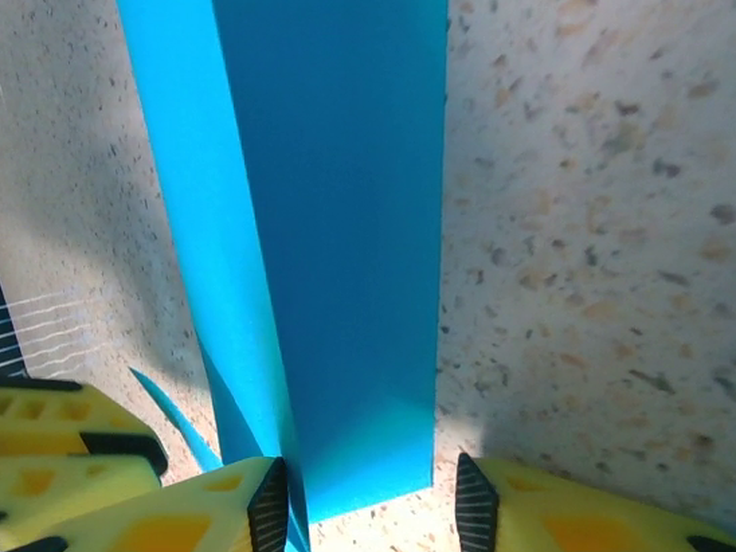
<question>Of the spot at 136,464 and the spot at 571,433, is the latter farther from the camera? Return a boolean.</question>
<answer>false</answer>
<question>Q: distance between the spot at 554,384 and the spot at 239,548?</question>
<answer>4.9 cm</answer>
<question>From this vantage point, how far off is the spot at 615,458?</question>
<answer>7.4 cm</answer>
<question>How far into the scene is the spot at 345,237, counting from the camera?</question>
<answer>8.3 cm</answer>
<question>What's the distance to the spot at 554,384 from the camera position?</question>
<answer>7.9 cm</answer>
